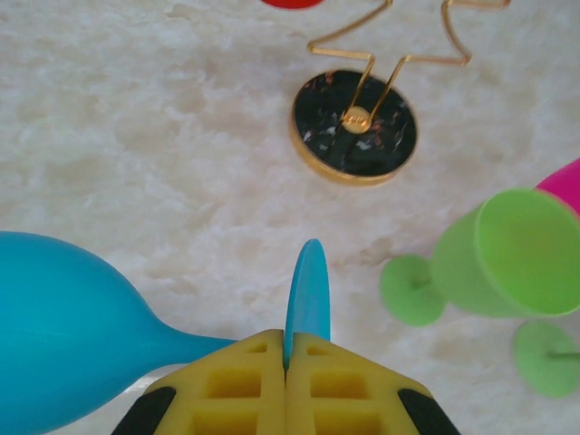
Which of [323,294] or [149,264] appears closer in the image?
[323,294]

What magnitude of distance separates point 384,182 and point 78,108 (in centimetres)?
35.9

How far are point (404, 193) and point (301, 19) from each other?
284 millimetres

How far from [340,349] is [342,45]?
489 millimetres

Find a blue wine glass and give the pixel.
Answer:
(307, 294)

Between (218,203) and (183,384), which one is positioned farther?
(218,203)

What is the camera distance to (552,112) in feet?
1.626

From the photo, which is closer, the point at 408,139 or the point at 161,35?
the point at 408,139

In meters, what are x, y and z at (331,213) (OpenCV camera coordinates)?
(0.052, -0.008, 0.395)

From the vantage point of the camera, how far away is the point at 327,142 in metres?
0.402

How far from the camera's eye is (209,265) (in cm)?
35.6

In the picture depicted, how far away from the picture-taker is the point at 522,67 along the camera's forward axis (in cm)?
51.9

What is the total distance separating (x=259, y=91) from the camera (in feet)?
1.439

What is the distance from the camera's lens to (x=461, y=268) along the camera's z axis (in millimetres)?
235

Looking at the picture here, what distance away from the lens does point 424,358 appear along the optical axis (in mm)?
353

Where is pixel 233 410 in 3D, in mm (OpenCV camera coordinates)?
(-8, 31, 58)

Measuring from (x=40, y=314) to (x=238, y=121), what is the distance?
13.61 inches

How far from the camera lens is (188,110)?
1.365 feet
